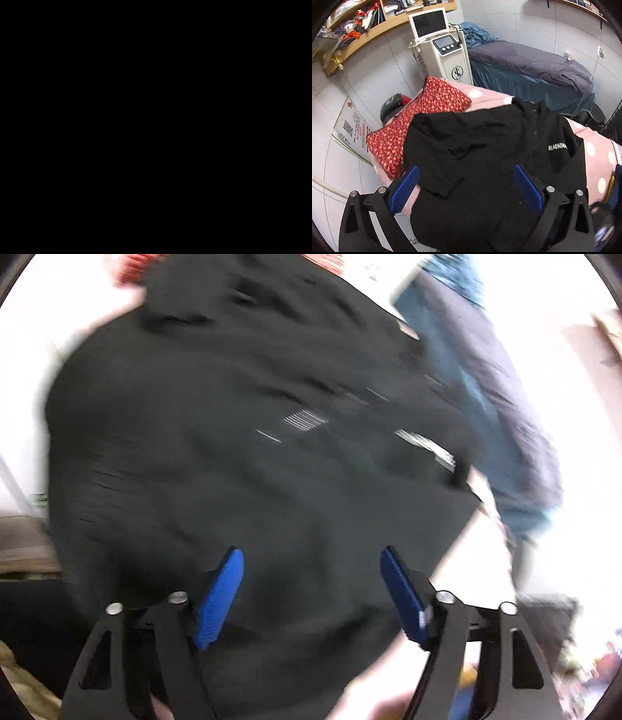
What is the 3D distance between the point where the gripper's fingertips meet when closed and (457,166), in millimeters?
250

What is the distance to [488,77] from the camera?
122.5 cm

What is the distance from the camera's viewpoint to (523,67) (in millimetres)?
835

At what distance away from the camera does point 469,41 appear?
1146 millimetres

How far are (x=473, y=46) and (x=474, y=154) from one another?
54.83 inches

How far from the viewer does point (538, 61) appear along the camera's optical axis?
795mm

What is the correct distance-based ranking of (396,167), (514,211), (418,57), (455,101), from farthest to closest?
(418,57) > (455,101) > (396,167) > (514,211)

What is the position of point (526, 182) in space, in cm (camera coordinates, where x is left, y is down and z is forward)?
(-4.9, 4.2, 8.1)

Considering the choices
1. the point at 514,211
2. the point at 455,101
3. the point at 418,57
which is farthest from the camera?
the point at 418,57

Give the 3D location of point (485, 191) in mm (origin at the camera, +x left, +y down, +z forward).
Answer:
(-57, 182, 317)

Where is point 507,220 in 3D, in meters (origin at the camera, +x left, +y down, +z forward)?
(-0.117, 0.256, 0.251)

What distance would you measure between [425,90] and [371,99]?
879 mm

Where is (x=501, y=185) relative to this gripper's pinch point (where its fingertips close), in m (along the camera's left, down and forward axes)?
(-0.106, 0.129, 0.189)

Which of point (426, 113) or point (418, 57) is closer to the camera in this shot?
point (426, 113)

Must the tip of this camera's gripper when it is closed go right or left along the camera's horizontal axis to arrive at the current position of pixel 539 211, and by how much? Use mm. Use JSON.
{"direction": "right", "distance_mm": 48}

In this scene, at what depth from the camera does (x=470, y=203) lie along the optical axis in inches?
11.99

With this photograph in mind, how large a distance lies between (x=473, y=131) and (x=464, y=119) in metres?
0.055

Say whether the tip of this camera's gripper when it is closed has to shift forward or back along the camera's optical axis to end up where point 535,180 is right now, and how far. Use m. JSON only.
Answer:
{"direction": "back", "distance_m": 0.054}

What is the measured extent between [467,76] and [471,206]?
1.051 metres

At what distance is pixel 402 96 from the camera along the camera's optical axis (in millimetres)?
1075

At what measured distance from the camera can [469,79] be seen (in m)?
1.081

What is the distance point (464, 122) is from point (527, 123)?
24.1 cm

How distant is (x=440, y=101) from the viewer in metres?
0.495

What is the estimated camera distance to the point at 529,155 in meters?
0.364

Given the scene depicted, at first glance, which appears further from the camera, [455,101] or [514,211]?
[455,101]

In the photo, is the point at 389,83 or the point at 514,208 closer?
the point at 514,208

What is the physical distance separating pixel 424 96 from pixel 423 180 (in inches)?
15.47
